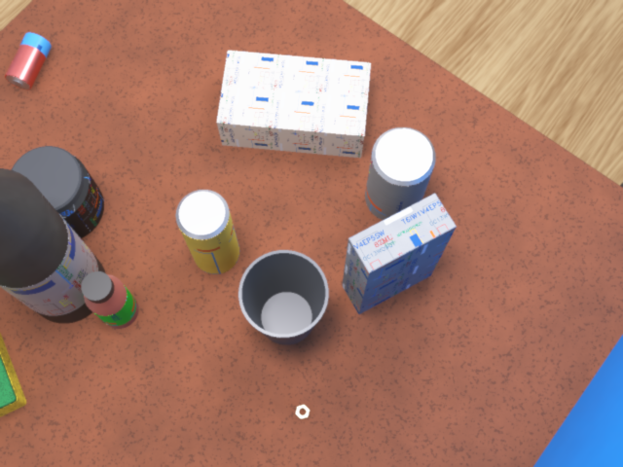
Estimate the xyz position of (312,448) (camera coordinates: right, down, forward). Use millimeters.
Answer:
(2, 227, 864)

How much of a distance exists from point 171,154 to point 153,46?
15.0 cm

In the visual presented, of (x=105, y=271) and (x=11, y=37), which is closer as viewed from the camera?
(x=105, y=271)

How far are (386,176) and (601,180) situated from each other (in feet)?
0.96

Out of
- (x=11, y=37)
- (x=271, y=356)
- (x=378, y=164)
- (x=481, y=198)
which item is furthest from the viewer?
(x=11, y=37)

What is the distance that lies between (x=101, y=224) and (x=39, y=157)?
114 millimetres

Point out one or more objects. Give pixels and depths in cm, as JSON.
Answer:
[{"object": "cup", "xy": [283, 296], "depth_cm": 91.2}, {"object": "battery", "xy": [28, 61], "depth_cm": 97.7}]

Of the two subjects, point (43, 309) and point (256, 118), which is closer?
point (43, 309)

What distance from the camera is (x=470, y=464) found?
33.79 inches

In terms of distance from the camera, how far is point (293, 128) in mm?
914

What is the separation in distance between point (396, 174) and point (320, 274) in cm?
12.9

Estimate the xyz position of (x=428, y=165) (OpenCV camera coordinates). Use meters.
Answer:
(0.120, -0.069, 0.835)

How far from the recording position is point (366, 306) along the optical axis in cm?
89.0

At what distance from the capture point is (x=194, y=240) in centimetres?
80.8

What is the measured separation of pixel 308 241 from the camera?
3.074 feet

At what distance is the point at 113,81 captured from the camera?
3.290 feet

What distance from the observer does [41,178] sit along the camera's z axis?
0.86 meters

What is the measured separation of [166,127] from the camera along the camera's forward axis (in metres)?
0.98
